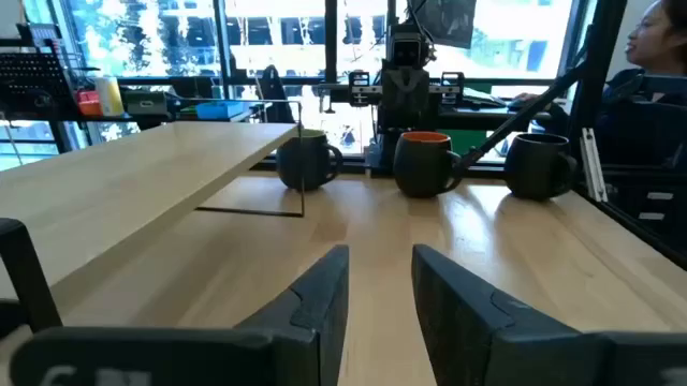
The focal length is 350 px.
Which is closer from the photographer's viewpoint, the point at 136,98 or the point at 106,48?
the point at 136,98

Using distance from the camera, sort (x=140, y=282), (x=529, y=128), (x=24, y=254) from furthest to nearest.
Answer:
(x=529, y=128), (x=140, y=282), (x=24, y=254)

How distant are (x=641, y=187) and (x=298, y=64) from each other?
2.784 metres

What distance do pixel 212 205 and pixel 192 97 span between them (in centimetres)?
195.9

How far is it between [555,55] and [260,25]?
105.40 inches

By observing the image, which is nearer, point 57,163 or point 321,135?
point 57,163

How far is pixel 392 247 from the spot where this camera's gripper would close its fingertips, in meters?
0.366

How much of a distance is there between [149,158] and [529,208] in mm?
566

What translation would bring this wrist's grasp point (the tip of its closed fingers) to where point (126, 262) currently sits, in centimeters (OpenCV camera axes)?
(-13.0, 1.7, 7.8)

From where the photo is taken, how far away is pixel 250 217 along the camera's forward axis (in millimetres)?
553

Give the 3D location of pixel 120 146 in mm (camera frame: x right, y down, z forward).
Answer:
(-248, -55, 378)

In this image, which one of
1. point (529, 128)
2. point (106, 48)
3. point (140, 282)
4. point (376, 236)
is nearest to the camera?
point (140, 282)

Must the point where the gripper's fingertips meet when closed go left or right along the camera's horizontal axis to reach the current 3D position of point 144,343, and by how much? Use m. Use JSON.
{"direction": "left", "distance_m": 0.031}

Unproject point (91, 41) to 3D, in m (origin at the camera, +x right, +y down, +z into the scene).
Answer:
(-2.092, -1.276, 2.822)

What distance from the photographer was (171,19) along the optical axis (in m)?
2.806

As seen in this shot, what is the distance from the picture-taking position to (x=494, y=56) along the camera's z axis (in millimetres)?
3206

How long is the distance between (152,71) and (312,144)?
2.968m

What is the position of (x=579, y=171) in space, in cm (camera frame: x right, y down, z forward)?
(46.1, -5.1, 68.3)

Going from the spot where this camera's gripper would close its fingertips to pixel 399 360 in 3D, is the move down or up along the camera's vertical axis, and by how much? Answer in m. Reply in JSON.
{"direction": "down", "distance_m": 0.120}

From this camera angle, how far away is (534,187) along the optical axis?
607 millimetres

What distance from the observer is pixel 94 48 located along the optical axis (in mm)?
2845

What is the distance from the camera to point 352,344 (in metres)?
0.309

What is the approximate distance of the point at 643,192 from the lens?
702 millimetres

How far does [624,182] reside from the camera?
0.702 meters

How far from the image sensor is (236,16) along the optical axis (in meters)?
2.855

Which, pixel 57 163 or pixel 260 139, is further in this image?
pixel 260 139

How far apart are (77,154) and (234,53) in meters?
2.965
